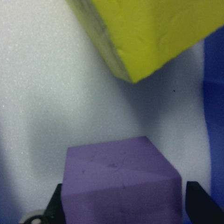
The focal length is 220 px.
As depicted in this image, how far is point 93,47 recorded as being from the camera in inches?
5.74

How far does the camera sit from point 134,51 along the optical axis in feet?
0.29

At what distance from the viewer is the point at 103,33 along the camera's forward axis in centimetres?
9.5

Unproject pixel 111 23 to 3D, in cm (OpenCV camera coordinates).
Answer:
(0.0, -3.5, 8.5)

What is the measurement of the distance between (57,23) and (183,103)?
4.16 inches

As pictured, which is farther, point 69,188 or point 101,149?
point 101,149

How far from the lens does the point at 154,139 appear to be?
0.546 ft

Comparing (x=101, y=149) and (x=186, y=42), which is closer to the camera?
(x=186, y=42)

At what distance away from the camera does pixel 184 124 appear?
16.7 cm

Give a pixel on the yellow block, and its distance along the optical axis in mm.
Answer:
[159,32], 89 mm

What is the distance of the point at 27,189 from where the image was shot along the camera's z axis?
0.524ft

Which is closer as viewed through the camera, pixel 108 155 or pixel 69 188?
pixel 69 188

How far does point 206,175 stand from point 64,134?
0.12 metres

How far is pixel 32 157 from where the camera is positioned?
155 mm

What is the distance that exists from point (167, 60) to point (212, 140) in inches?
4.07

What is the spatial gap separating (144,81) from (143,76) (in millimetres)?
64

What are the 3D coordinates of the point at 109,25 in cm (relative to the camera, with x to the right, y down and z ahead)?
(-0.1, -3.4, 8.6)

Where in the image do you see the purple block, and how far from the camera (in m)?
[120, 180], 0.109 m

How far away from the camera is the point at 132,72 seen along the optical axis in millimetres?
91
